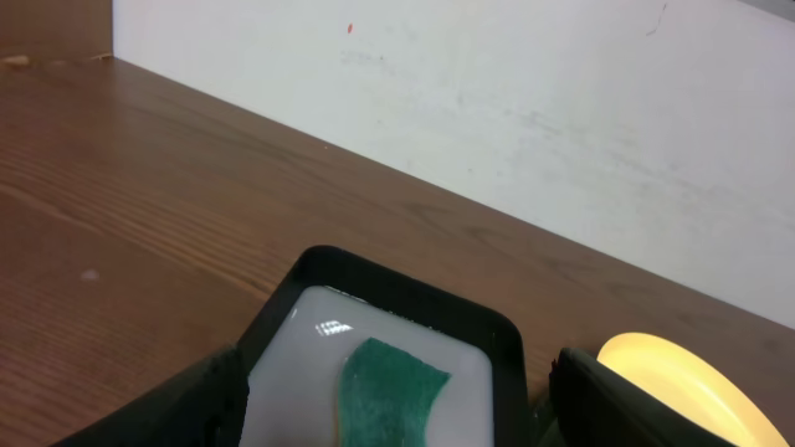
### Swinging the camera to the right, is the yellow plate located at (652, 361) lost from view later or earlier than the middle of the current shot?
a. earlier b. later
b.

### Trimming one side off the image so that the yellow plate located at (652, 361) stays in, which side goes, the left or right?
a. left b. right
a.

